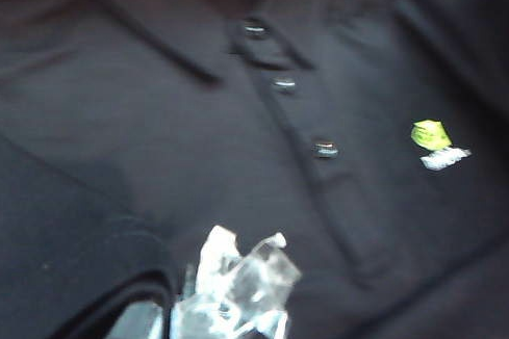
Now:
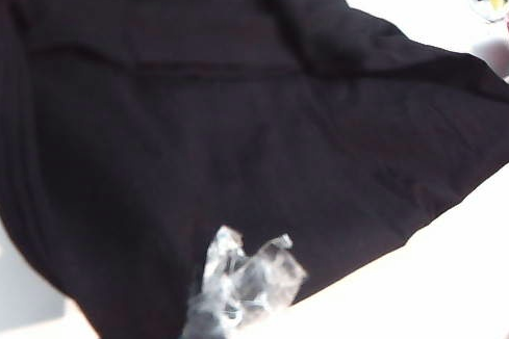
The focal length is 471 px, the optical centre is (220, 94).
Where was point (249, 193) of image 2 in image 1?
out of view
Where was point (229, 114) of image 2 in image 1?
out of view
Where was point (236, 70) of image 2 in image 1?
out of view
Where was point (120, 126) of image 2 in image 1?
out of view
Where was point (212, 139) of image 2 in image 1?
out of view
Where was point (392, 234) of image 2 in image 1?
out of view
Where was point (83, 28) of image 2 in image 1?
out of view
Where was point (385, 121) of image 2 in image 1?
out of view
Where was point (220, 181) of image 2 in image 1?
out of view
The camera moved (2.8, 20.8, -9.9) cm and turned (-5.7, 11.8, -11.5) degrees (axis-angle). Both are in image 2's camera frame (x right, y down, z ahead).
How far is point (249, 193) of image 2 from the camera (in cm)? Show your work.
In image 1: out of view, so can't triangulate
Depth ≈ 28.1 cm
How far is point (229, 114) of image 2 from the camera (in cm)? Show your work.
In image 1: out of view, so can't triangulate
Depth ≈ 30.3 cm
